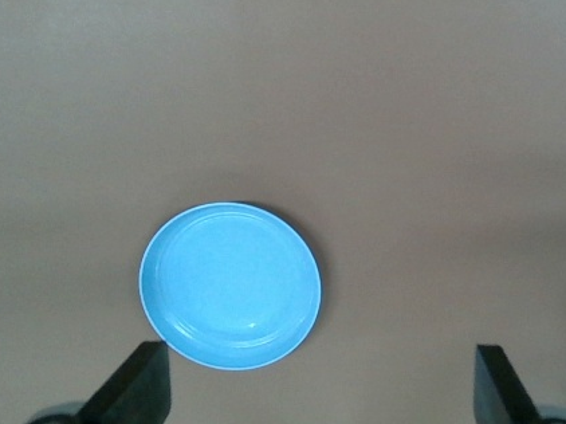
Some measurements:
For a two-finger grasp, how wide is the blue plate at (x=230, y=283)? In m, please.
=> 0.201m
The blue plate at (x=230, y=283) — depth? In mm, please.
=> 585mm
